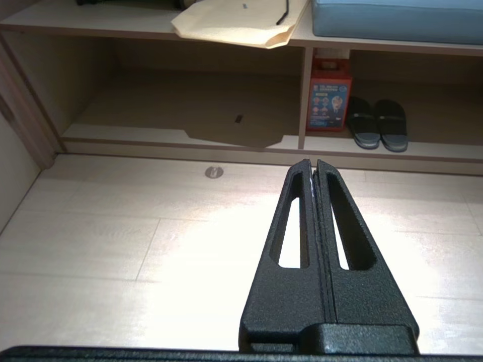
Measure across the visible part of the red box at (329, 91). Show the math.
Real size ≈ 22.9 cm
Opposite edges: (325, 130), (333, 59)
Apparent size = √((333 − 325)² + (130 − 59)²) = 71 px
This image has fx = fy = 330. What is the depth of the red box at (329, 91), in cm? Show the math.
Distance = focal length × real size / apparent size = 330 × 22.9 / 71 = 106.4 cm
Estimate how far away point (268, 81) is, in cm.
133.9
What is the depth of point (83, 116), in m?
1.14
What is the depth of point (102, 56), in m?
1.26
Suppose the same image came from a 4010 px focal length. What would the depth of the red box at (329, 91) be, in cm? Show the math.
Distance = focal length × real size / apparent size = 4010 × 22.9 / 71 = 1293.4 cm
